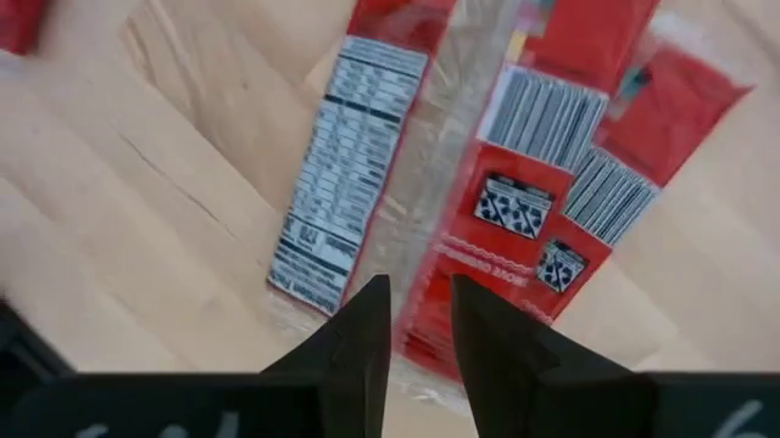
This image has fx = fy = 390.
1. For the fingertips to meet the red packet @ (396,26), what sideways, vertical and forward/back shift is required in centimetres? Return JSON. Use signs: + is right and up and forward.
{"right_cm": -0.7, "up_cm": 7.2, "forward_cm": 6.2}
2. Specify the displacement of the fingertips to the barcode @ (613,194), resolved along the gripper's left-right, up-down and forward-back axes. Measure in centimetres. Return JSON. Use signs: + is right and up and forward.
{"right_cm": 7.4, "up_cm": 1.4, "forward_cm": 4.5}
